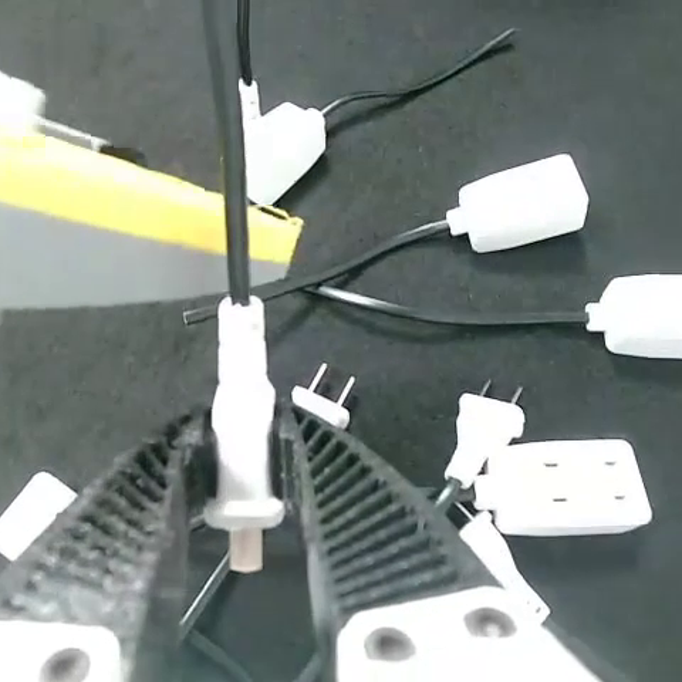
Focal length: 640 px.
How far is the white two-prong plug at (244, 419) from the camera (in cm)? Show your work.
Physical size ≈ 5.4 cm
Edge pixels: (244, 304), (244, 571)
Apparent size = 571 - 304 = 267 px
Depth = focal length * physical size / apparent size = 640 * 5.4 / 267 = 12.9 cm
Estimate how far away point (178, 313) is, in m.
0.286
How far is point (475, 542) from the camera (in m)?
0.213
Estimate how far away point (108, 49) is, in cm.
38.3
